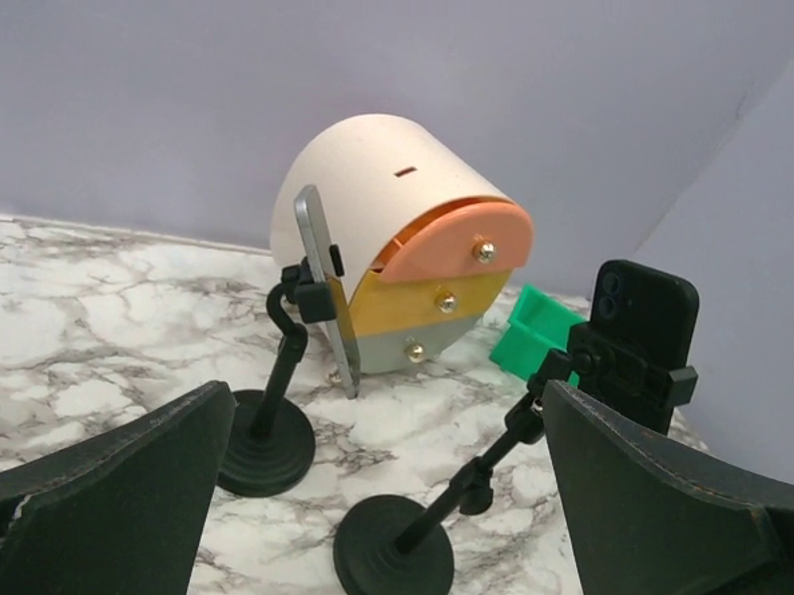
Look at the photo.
**Question:** Which horizontal direction does the dark phone at (x=644, y=306) take toward the black phone stand at (x=268, y=460) in this image, right or left?
**Answer:** left

**Question:** Which way across the photo must the silver-edged phone at (x=309, y=213) be dragged so that it reaches the dark phone at (x=644, y=306)? Answer right or left.
**Answer:** right

**Question:** Does 70mm of forward motion undershoot the black phone stand at (x=268, y=460), in terms of where the gripper's fingertips end up? Return a boolean.
**Answer:** true

**Question:** If someone slid the dark phone at (x=644, y=306) over to the black phone stand at (x=268, y=460), would it travel up or down in the frame?
**Answer:** down

**Question:** can you tell me if the silver-edged phone at (x=309, y=213) is down or up from the dark phone at (x=644, y=306) in the picture?
**Answer:** up

